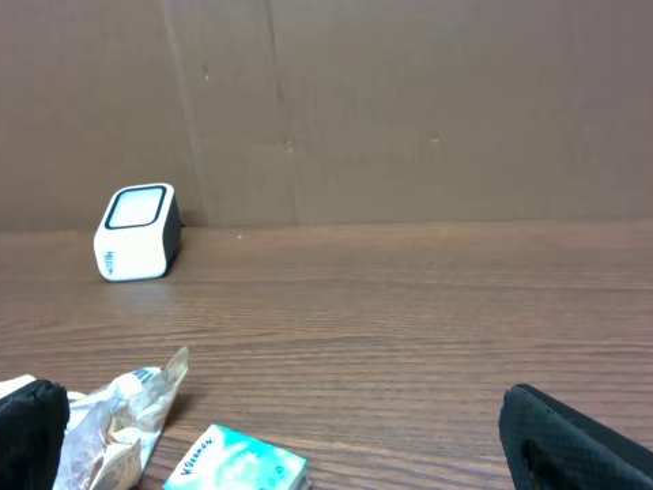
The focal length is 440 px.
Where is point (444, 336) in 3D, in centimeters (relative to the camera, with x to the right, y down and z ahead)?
(10.3, 8.1, 39.8)

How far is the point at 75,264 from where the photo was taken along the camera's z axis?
60.2 cm

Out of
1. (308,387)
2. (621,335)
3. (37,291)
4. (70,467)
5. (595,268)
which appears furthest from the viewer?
(37,291)

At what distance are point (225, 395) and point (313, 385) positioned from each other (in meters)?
0.072

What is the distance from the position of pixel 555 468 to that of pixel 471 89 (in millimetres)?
524

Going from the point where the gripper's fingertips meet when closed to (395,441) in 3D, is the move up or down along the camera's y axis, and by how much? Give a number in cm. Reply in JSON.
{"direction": "down", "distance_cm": 9.9}

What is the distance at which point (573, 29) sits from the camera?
492mm

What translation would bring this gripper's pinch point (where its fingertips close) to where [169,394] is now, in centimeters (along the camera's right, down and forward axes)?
(-11.0, 7.7, 22.7)

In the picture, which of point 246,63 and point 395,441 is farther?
point 246,63

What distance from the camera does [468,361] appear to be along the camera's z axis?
0.367 meters

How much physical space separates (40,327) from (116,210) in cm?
17.2

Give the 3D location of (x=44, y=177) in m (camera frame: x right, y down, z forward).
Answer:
(-0.480, -0.115, 0.710)

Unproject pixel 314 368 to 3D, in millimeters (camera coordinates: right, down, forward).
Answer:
(-10, 104, 373)

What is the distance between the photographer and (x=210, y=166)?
0.642 metres

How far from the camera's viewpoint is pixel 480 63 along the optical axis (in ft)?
1.713

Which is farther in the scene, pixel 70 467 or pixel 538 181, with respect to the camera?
pixel 538 181

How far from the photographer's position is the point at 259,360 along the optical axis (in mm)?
389

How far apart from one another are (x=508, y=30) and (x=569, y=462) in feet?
1.743

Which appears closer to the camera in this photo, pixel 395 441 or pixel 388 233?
pixel 395 441

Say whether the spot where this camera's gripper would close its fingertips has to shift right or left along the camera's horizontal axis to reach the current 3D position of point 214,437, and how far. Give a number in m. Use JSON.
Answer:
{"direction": "left", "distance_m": 0.065}

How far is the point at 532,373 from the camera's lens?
0.350 meters

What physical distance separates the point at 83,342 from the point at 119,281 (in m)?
0.126

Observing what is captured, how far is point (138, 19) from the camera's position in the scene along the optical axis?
1.845 feet

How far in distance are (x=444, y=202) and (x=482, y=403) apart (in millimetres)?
330

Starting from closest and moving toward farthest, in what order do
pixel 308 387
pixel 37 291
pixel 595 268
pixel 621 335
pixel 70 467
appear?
pixel 70 467 < pixel 308 387 < pixel 621 335 < pixel 595 268 < pixel 37 291

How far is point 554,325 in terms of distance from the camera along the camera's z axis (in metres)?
0.400

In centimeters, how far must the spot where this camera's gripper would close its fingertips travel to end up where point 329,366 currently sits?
28.7
